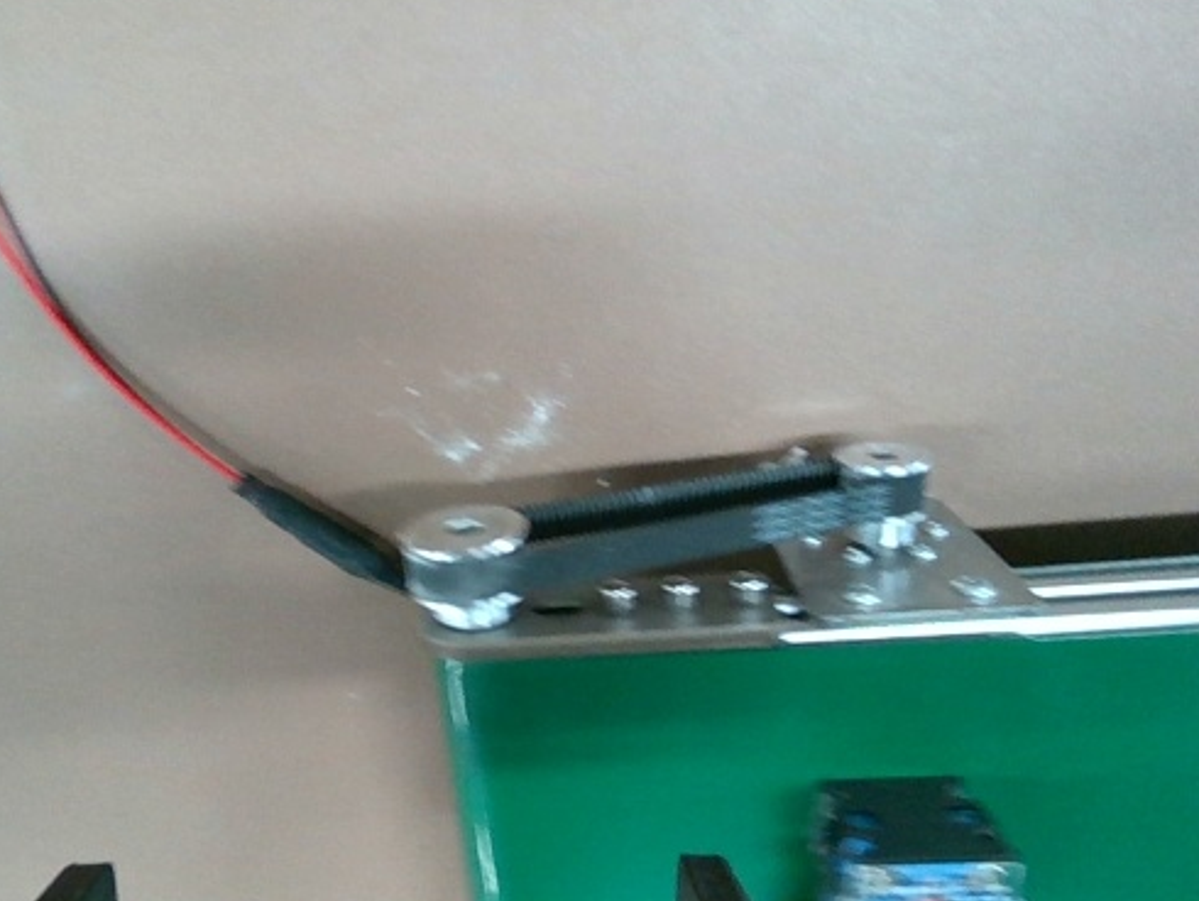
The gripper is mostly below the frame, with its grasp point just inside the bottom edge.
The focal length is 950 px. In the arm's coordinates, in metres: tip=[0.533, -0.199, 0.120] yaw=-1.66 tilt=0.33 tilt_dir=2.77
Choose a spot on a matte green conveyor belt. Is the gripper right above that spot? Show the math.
Matte green conveyor belt: pixel (605, 767)
Where the gripper would land: (442, 684)
Gap right in the image ≈ 0.038 m
Gap up in the image ≈ -0.021 m
Image right, in the arm's axes = (cos(yaw), sin(yaw)) = (cos(-1.66), sin(-1.66)) = (-0.089, -0.996)
Image up, in the arm's axes = (-sin(yaw), cos(yaw)) = (0.996, -0.089)
Move = gap right × image right + gap up × image up = 0.038 × (-0.089, -0.996) + (-0.021) × (0.996, -0.089) = (-0.024, -0.036) m
Target = tip + move = (0.533, -0.199) + (-0.024, -0.036) = (0.509, -0.235) m
Distance to move = √((-0.024)² + (-0.036)²) = 0.043 m
Lined up (within 0.02 m)? 0.043 ≥ 0.02, so no
